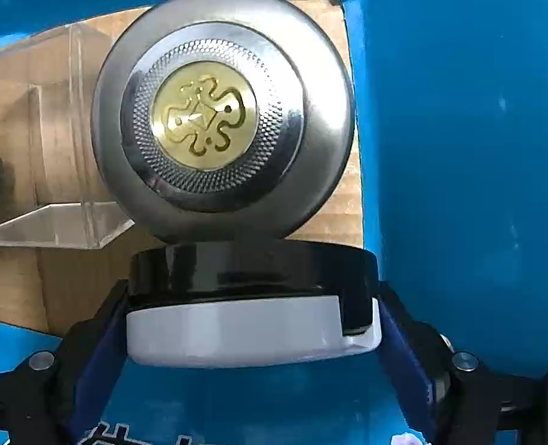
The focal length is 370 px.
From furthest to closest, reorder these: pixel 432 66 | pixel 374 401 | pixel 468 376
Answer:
pixel 374 401, pixel 432 66, pixel 468 376

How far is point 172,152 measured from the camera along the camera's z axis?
0.267 feet

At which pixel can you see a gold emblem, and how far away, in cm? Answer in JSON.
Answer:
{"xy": [221, 109], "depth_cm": 7.8}

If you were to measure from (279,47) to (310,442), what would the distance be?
0.132 m

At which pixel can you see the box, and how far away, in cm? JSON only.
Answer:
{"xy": [523, 113], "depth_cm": 7.4}

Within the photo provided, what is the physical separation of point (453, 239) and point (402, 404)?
5.2 cm

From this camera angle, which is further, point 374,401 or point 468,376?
point 374,401

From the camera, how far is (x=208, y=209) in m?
0.087

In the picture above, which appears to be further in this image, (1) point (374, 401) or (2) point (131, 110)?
(1) point (374, 401)

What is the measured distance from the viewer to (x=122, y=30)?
13.0 cm

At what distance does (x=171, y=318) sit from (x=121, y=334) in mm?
26

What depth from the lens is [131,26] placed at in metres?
0.079

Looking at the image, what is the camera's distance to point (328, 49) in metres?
0.080

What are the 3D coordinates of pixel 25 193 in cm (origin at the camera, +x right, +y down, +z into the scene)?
(-12.1, -1.2, 15.0)

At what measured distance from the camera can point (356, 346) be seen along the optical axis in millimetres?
86

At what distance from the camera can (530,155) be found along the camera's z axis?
0.245ft

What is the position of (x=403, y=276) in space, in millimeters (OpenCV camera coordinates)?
(48, 20, 129)

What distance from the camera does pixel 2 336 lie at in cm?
15.6

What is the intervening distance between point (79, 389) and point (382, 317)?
8.0 centimetres
